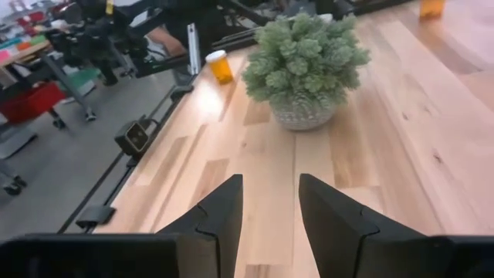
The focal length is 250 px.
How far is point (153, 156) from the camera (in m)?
0.443
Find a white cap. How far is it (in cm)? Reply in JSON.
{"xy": [218, 54], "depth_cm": 56.1}
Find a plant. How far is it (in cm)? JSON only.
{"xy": [301, 72], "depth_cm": 27.2}
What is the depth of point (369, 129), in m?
0.320
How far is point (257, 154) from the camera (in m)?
0.354
